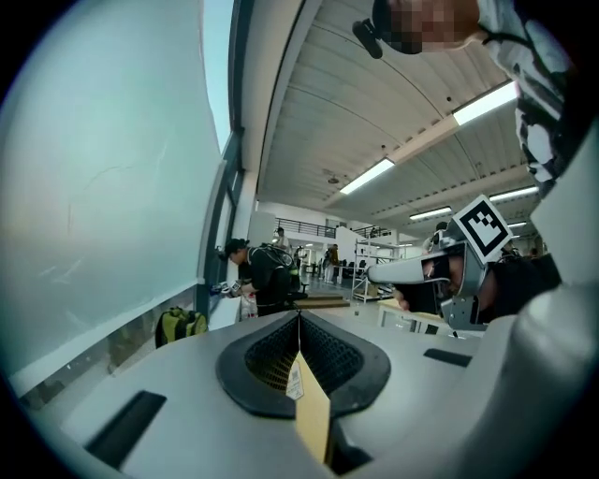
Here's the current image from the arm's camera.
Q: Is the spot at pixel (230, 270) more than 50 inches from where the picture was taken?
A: Yes
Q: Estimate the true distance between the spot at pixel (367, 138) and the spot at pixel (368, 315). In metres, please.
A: 3.258 metres
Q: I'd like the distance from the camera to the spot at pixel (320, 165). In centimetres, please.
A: 239.7 centimetres
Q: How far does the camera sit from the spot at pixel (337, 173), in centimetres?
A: 258.7 centimetres
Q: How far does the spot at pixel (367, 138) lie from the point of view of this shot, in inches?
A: 64.0 inches
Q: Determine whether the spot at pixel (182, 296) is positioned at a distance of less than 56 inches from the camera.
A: Yes
